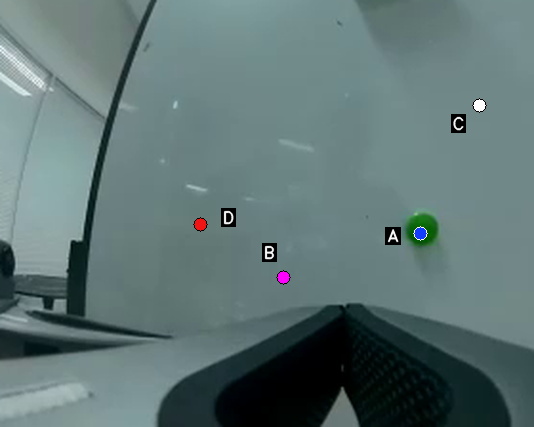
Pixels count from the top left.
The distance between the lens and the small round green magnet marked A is 24 cm.
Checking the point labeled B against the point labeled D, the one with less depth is the point labeled B.
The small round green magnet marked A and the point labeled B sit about 15 cm from each other.
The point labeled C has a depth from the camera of 22 cm.
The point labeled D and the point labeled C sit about 34 cm from each other.
